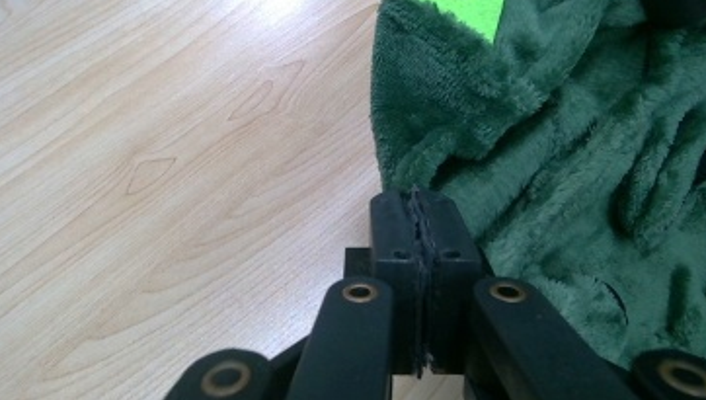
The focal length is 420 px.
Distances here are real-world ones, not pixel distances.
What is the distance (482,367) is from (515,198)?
79 mm

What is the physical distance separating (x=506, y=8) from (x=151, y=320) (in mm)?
197

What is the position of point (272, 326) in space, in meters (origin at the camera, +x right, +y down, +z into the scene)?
(-0.038, 0.059, 0.199)

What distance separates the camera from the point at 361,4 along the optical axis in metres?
0.291

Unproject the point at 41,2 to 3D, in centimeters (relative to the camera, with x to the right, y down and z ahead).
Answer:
(-20.9, -13.2, 28.9)

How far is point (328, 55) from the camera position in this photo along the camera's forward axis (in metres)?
0.271

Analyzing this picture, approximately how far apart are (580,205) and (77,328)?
0.727ft

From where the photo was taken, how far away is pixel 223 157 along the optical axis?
0.238m

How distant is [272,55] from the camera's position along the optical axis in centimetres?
27.1

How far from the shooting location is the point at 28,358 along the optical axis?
0.193 metres

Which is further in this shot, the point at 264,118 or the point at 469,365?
the point at 264,118

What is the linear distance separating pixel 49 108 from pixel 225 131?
10.6 centimetres

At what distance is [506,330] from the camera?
62mm

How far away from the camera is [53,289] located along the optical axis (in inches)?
8.12

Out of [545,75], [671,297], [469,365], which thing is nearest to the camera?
[469,365]

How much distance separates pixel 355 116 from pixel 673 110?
15.4cm

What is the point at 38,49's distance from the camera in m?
0.272

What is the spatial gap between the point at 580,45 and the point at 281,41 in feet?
0.638

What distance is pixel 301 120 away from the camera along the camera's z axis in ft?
0.818

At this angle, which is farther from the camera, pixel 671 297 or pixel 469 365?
pixel 671 297

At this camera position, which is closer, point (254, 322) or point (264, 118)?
point (254, 322)

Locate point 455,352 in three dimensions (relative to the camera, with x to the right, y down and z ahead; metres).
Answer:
(0.019, 0.029, 0.079)

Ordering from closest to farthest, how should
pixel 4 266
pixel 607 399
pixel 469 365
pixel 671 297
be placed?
pixel 607 399 → pixel 469 365 → pixel 671 297 → pixel 4 266
